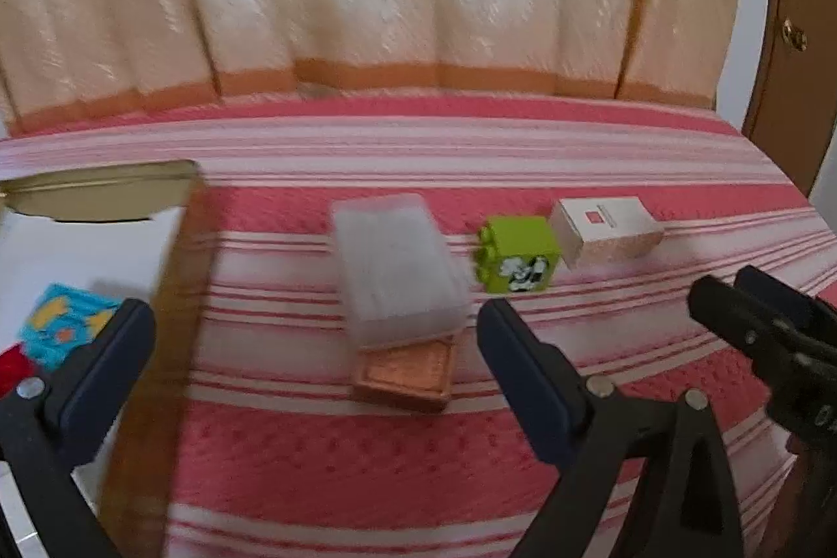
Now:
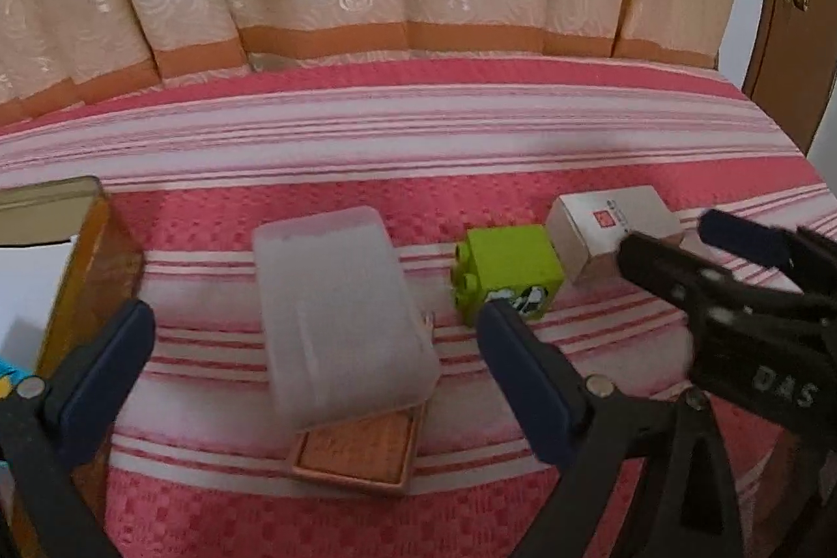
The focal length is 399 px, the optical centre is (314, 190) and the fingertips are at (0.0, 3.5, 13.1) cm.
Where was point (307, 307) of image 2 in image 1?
[372, 264]
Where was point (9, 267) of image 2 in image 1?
[90, 237]
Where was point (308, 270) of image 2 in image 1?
[374, 236]
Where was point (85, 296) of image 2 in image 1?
[182, 259]
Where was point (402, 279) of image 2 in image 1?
[442, 247]
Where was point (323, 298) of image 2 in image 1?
[384, 259]
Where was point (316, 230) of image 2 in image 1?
[377, 211]
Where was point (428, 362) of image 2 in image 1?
[464, 299]
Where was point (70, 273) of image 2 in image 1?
[178, 236]
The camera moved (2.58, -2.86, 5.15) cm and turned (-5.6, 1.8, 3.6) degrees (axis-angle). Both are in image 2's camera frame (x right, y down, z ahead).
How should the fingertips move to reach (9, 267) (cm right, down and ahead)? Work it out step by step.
Same point in image 1: (90, 237)
Lens distortion: too large to triangulate
Estimated depth ~ 19.6 cm
Right of the camera ~ -19.5 cm
Down from the camera ~ 4.9 cm
From the fingertips = (right, down, depth) - fingertips = (-19.5, 4.9, 19.6) - (0.0, 3.5, 13.1) = (-19.5, 1.4, 6.5) cm
Between the fingers? no
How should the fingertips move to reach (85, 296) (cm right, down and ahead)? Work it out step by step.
Same point in image 1: (182, 259)
Lens distortion: too large to triangulate
Estimated depth ~ 13.8 cm
Right of the camera ~ -9.3 cm
Down from the camera ~ 4.3 cm
From the fingertips = (right, down, depth) - fingertips = (-9.3, 4.3, 13.8) - (0.0, 3.5, 13.1) = (-9.3, 0.8, 0.7) cm
Between the fingers? no
